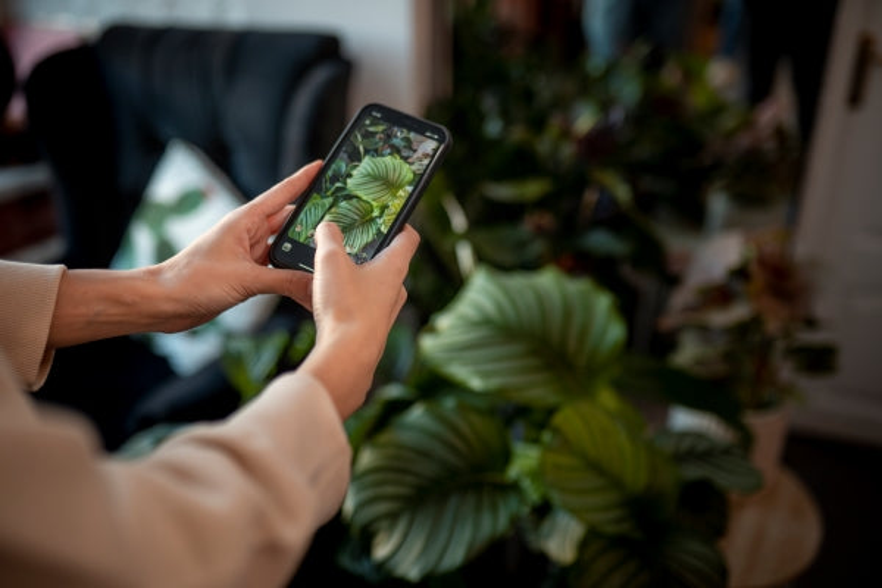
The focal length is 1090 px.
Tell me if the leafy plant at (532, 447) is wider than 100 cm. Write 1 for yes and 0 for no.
0
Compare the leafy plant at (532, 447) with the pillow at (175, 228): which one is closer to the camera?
The leafy plant.
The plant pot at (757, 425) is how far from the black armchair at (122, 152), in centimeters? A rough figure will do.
About 135 cm.
